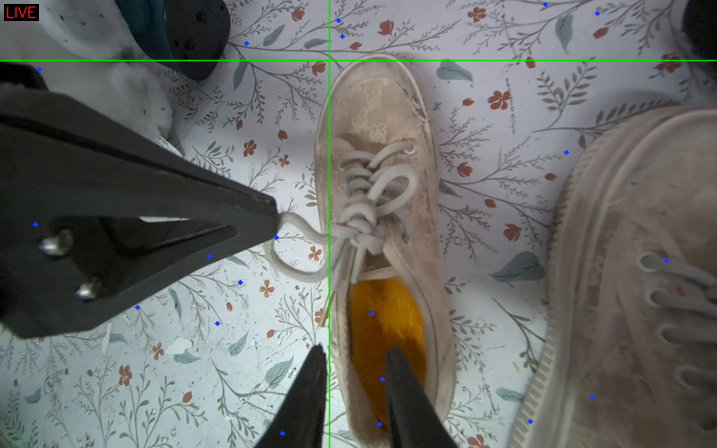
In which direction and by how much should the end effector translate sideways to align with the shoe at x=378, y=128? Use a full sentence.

To be in line with the shoe at x=378, y=128, the fingertips should slide 1.5 cm to the right.

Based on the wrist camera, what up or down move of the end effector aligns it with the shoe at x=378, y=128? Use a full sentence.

From the hand camera's perspective, the shoe at x=378, y=128 is offset from the gripper centerline by 6.1 cm up.

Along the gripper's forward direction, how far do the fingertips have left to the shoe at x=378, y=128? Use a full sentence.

The forward offset of the shoe at x=378, y=128 from the gripper's fingertips along the tool axis is 13.1 cm.

